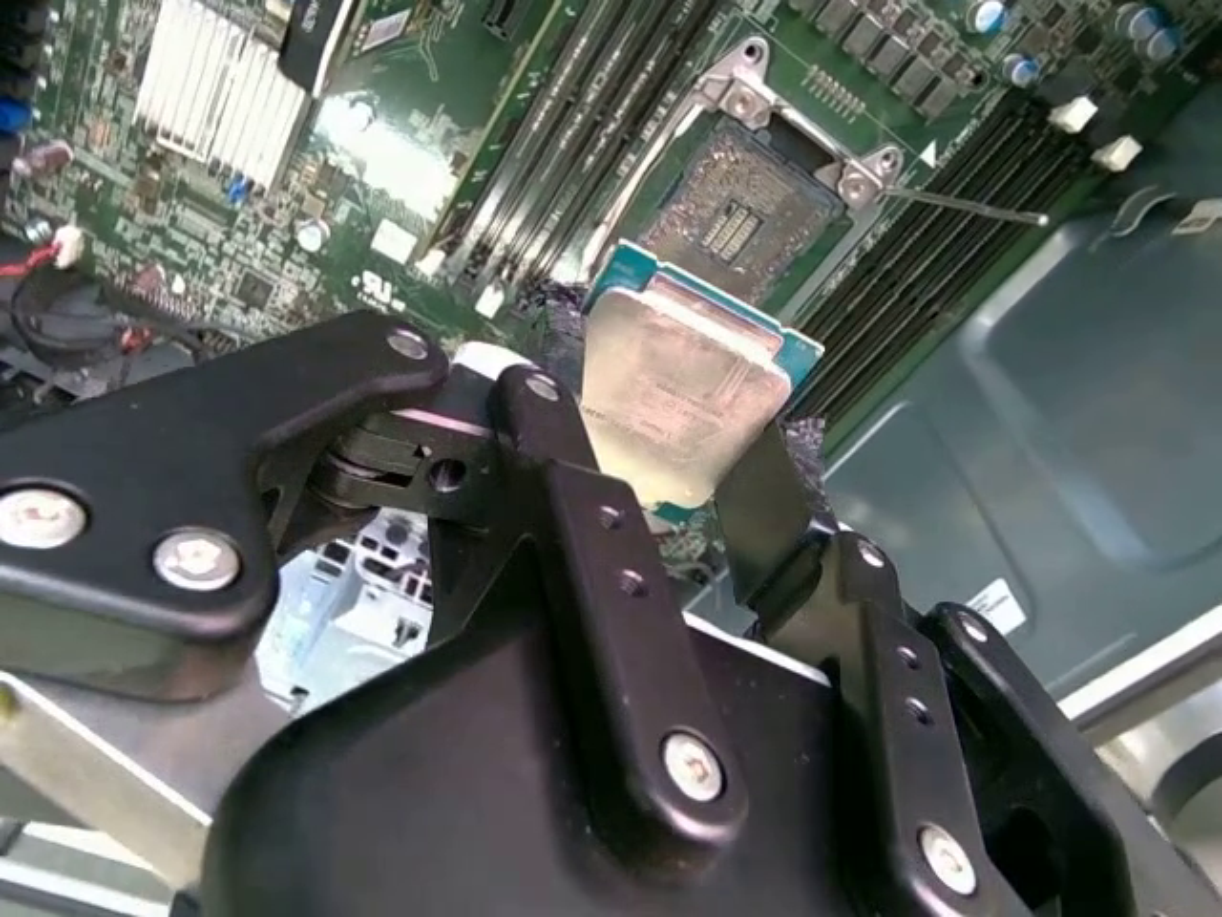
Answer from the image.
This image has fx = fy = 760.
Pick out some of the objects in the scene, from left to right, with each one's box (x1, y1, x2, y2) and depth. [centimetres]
1. green computer motherboard: [6, 0, 1218, 363]; 24.8 cm
2. white plastic connector: [53, 224, 86, 269]; 26.4 cm
3. silver heat sink: [136, 0, 307, 187]; 23.0 cm
4. blue capacitor: [225, 174, 252, 206]; 25.4 cm
5. white plastic connector: [475, 281, 506, 319]; 25.6 cm
6. metal CPU socket: [640, 120, 842, 304]; 25.0 cm
7. blue capacitor: [1002, 53, 1041, 88]; 21.9 cm
8. white plastic connector: [1048, 96, 1098, 134]; 21.6 cm
9. white plastic connector: [1092, 136, 1144, 174]; 22.2 cm
10. blue capacitor: [1140, 27, 1182, 63]; 21.4 cm

